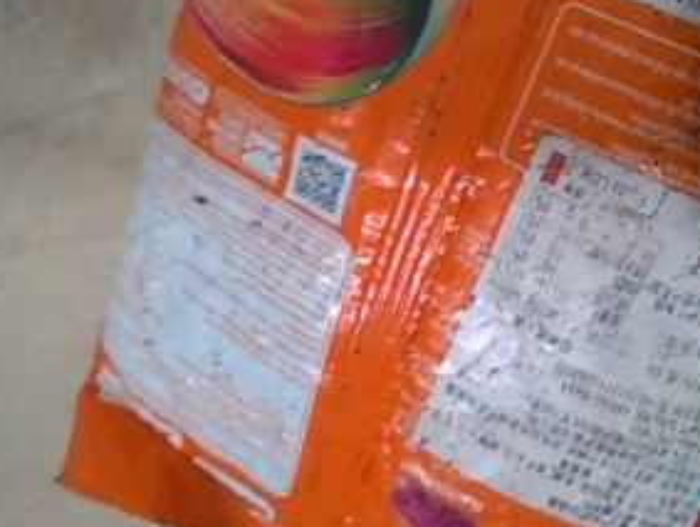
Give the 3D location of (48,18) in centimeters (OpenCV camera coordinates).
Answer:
(-7.0, -5.7, 23.1)

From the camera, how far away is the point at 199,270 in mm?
186

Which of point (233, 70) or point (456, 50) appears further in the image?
point (233, 70)

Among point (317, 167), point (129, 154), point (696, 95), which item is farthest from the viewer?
point (129, 154)

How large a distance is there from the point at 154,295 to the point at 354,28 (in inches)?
2.88

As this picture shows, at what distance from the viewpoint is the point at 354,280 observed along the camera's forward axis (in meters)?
0.164

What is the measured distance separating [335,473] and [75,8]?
4.81 inches

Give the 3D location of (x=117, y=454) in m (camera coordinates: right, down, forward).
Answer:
(-0.051, 0.042, 0.216)

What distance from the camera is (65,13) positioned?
8.96 inches

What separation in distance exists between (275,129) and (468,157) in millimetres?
36

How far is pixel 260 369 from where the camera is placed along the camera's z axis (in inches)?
7.21

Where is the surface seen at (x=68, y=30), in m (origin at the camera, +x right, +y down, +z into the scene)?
(-0.065, -0.054, 0.228)

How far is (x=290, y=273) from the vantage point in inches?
6.75

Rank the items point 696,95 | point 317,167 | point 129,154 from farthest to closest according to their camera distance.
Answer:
point 129,154, point 317,167, point 696,95

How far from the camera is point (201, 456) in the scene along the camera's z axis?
0.677 feet

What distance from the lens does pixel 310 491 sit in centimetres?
18.9

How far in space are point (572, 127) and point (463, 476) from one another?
63 millimetres

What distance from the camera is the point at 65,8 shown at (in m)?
0.227

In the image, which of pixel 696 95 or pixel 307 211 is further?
pixel 307 211

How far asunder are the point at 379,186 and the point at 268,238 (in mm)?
26

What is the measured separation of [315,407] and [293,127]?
0.169ft

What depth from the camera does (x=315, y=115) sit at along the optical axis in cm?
16.0

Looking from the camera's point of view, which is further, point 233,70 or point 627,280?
point 233,70
